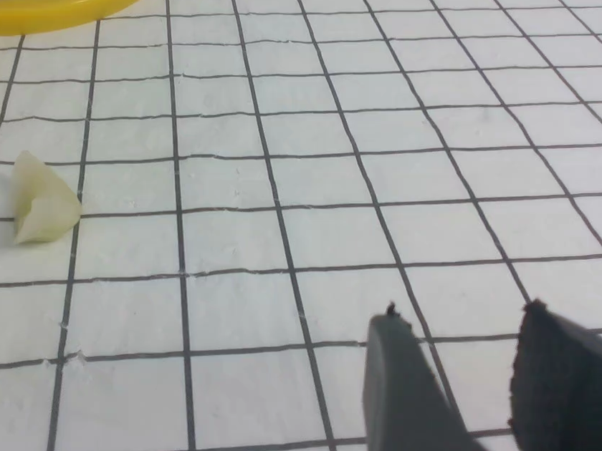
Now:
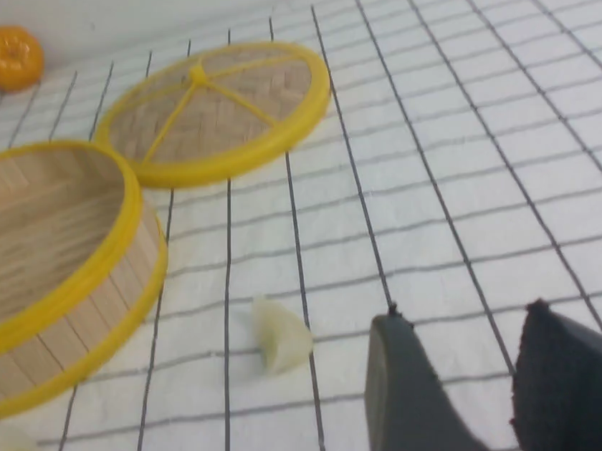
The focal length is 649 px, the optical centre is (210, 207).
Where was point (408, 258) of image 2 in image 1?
[208, 145]
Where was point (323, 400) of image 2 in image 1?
[78, 280]
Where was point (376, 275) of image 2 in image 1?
[169, 158]
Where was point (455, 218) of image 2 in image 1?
[264, 114]
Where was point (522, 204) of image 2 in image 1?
[333, 111]
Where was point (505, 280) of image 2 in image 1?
[302, 180]
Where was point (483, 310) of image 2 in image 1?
[273, 205]
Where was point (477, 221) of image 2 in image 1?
[286, 120]
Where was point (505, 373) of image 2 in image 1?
[283, 270]
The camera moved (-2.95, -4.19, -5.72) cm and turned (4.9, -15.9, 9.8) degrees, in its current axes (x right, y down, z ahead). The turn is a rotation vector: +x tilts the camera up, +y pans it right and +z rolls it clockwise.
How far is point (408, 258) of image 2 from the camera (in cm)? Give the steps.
Match in image 1: (208, 145)
Lens distortion: small
Corrected for the turn = (208, 145) rotated by (-4.9, 15.9, -9.8) degrees = (385, 185)
Disparity in y = 185 - 258 = -73 px
Pixels from centre = 185 - 207 = -22 px
Depth = (focal length · move down - pixels from centre · move ahead) / disparity = (649 · (-4.19) - (-22) · (-5.72)) / (-73) = (-2719.31 - 125.84) / (-73) = -2845.15 / (-73) = 39.0 cm
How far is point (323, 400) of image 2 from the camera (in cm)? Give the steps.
Match in image 1: (78, 280)
Lens distortion: small
Corrected for the turn = (78, 280) rotated by (-4.9, 15.9, -9.8) degrees = (278, 342)
Disparity in y = 342 - 400 = -58 px
Pixels from centre = 342 - 207 = 135 px
Depth = (focal length · move down - pixels from centre · move ahead) / disparity = (649 · (-4.19) - 135 · (-5.72)) / (-58) = (-2719.31 - (-772.2)) / (-58) = -1947.11 / (-58) = 33.6 cm
